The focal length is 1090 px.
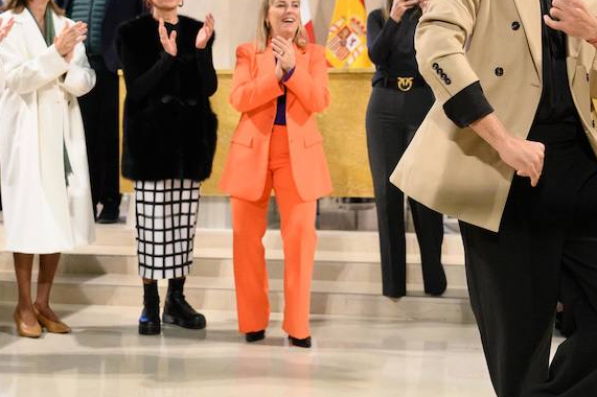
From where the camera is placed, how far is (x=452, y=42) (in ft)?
8.31

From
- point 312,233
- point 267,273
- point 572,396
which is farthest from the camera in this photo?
point 267,273

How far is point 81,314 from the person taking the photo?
572 cm

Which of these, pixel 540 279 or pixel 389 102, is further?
pixel 389 102

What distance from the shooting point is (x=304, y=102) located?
15.7 ft

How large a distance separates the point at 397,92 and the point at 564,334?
4.56 feet

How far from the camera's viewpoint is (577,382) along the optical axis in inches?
104

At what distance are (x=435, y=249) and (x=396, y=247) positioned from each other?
0.73ft

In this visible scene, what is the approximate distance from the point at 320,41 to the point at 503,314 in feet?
21.7

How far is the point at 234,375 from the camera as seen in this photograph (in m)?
4.36

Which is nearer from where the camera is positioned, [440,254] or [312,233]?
[312,233]

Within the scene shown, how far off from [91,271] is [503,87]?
4077 millimetres

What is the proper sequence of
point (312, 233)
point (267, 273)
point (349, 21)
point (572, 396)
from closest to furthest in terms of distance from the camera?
point (572, 396)
point (312, 233)
point (267, 273)
point (349, 21)

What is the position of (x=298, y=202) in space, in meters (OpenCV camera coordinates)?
(0.00, 0.01, 4.80)

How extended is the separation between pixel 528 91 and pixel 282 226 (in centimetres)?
238

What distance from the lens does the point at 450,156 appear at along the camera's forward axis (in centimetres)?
262

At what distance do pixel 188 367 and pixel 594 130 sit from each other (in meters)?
2.35

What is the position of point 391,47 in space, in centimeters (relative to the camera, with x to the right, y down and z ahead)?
(45, -74, 527)

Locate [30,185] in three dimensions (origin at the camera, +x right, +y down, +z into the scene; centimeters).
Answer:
(-123, -6, 501)

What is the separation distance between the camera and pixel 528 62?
2.59 meters

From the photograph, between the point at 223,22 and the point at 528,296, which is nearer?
the point at 528,296

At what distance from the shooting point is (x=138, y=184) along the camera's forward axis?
201 inches

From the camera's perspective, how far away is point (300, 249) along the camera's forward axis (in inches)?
190
